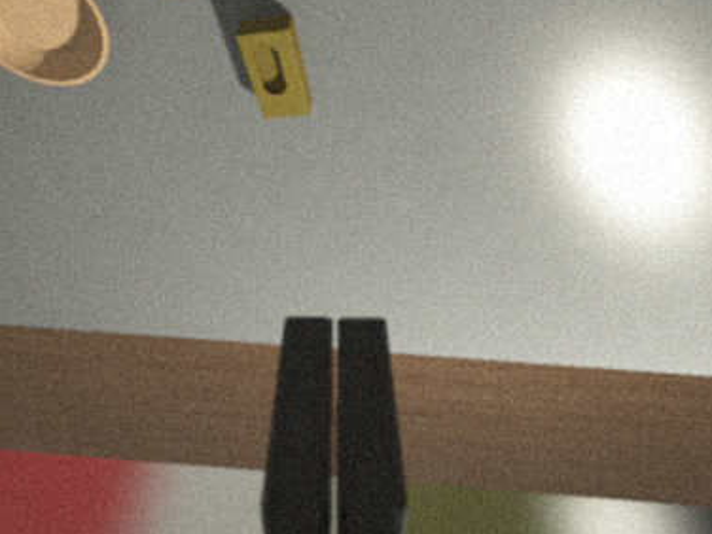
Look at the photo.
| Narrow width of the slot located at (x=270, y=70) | 1.8 cm |
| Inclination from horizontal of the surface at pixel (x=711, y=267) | 0° |
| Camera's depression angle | 35° |
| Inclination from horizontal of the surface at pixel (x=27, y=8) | 0° |
